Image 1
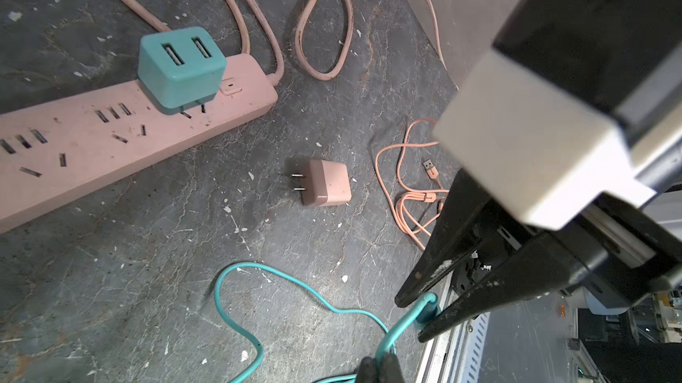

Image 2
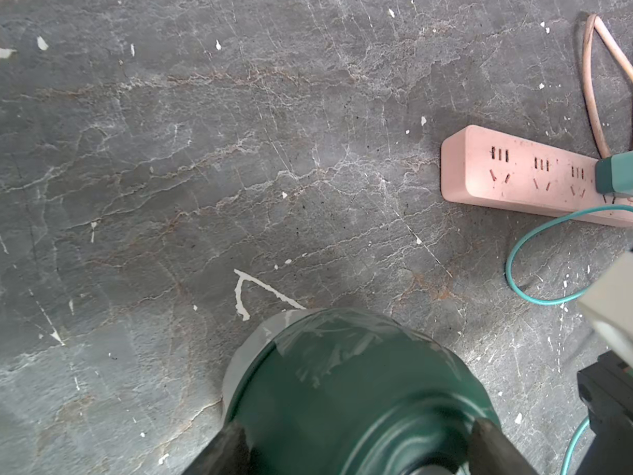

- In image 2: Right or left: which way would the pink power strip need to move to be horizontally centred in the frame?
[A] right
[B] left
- [B] left
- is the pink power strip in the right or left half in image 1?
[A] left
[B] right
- [A] left
